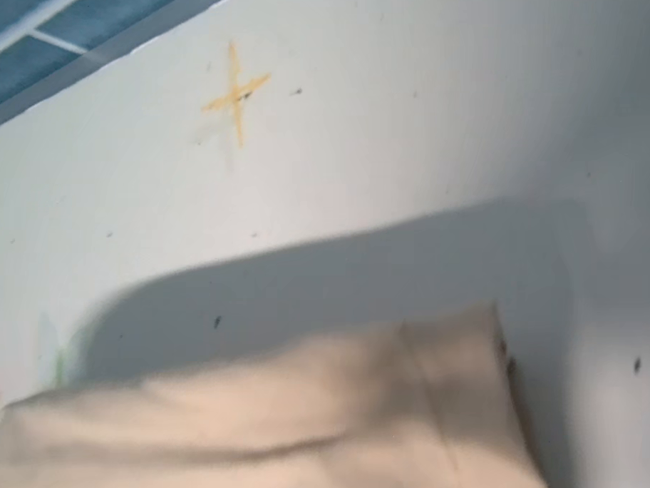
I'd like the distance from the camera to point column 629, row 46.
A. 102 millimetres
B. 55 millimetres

A

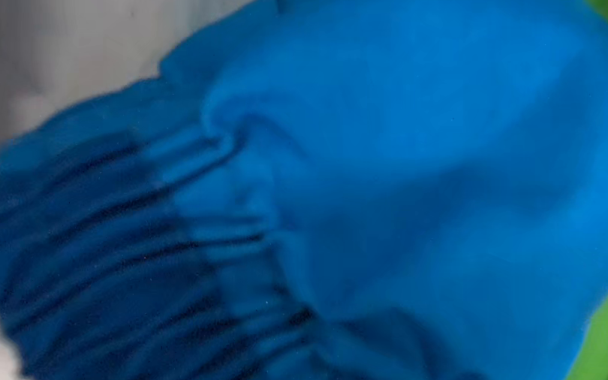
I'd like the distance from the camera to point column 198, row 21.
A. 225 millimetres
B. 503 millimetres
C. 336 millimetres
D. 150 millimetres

D

